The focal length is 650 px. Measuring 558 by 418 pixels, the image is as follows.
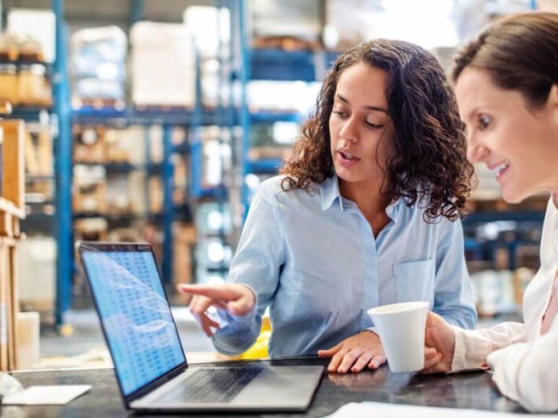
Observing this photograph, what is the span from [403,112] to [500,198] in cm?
436

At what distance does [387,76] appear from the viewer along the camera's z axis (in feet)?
5.78

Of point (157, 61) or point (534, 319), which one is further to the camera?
point (157, 61)

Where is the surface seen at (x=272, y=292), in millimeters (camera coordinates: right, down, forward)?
(-17, 232, 1812)

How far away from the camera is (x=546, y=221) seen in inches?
56.5

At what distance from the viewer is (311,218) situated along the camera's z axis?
180 centimetres

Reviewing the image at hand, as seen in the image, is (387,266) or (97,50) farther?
(97,50)

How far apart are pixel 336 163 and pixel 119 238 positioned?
8561mm

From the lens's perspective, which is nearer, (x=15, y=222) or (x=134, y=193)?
(x=15, y=222)

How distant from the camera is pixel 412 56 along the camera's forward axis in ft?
6.03

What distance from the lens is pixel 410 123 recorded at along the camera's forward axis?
1.80 m

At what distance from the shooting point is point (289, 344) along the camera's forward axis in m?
1.84

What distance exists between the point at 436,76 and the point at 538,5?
457cm

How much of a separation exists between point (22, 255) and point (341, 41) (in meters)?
3.83

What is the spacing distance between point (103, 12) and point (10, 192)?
39.2 feet

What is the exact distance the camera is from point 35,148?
7.96 meters

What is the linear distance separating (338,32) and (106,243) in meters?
4.89

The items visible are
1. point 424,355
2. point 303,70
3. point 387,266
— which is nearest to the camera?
point 424,355

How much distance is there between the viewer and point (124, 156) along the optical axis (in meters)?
9.42

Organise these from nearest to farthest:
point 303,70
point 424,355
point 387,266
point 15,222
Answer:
point 424,355 < point 387,266 < point 15,222 < point 303,70

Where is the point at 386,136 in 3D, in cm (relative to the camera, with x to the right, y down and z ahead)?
(30, -20, 180)

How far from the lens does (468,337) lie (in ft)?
4.63

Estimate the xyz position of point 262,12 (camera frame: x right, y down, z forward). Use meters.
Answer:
(-0.14, -1.74, 5.78)
